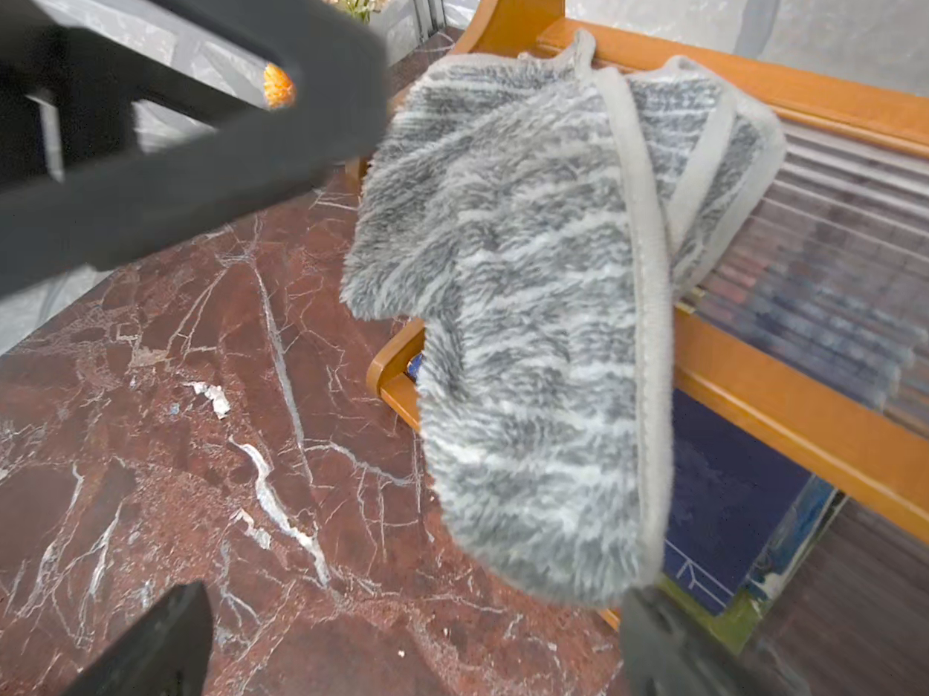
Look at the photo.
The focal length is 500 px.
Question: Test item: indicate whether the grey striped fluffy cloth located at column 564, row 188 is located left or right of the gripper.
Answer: Right.

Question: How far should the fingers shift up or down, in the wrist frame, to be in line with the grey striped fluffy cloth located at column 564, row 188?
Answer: Nudge it 5.6 centimeters up.

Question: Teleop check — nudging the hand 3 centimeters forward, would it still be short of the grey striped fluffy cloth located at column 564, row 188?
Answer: yes

